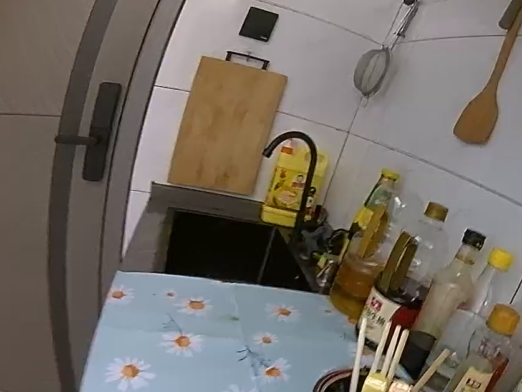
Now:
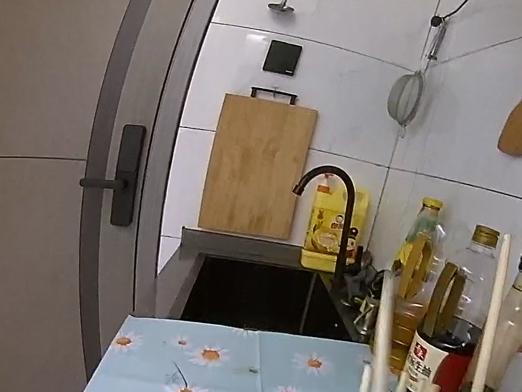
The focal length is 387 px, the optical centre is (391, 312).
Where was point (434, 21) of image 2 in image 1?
[407, 0]
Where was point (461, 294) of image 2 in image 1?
[413, 259]
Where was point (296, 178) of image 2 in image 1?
[263, 140]
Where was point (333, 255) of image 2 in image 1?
[292, 212]
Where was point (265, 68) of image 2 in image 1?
[242, 33]
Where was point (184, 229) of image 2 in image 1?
[154, 184]
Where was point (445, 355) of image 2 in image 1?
[397, 308]
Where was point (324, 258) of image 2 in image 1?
[284, 213]
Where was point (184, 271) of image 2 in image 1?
[155, 225]
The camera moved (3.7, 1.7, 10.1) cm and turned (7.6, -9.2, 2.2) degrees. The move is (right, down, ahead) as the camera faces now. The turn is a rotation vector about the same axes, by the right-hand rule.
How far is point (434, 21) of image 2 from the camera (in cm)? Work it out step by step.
Match in image 1: (407, 0)
Lens distortion: too large to triangulate
Estimated depth ≈ 81.3 cm
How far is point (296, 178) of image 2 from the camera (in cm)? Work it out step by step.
Match in image 1: (263, 140)
Lens distortion: too large to triangulate
Estimated depth ≈ 96.1 cm
